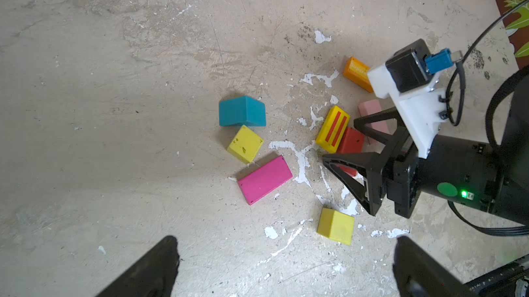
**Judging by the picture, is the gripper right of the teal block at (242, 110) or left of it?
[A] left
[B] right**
B

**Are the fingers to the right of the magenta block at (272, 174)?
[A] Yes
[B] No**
A

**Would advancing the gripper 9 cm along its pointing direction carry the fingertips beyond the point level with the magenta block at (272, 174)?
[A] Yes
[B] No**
B

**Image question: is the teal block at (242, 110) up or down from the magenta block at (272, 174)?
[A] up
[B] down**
A

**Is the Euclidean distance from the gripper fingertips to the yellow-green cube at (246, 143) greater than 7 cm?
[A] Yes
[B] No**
A

